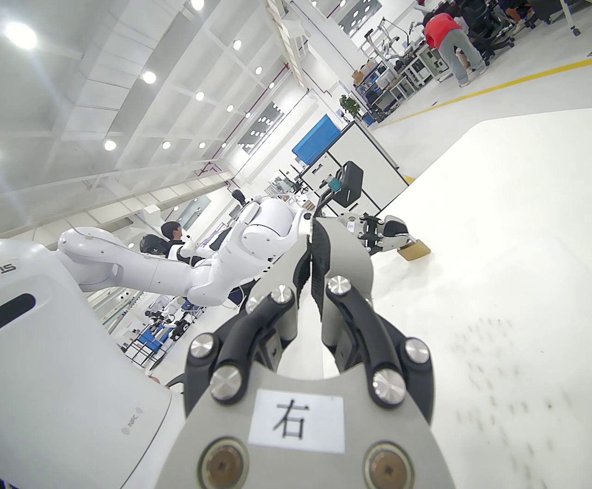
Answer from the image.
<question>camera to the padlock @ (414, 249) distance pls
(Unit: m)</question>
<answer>0.38</answer>
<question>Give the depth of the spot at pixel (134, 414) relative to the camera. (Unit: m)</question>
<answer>0.30</answer>
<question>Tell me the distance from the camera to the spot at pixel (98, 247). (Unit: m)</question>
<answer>0.46</answer>
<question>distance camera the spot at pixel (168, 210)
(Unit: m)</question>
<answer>5.87</answer>
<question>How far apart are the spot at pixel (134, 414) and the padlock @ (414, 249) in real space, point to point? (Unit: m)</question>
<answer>0.52</answer>
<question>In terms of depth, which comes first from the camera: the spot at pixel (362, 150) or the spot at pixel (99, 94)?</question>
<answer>spot at pixel (362, 150)</answer>
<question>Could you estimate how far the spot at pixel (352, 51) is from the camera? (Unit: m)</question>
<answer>5.03</answer>
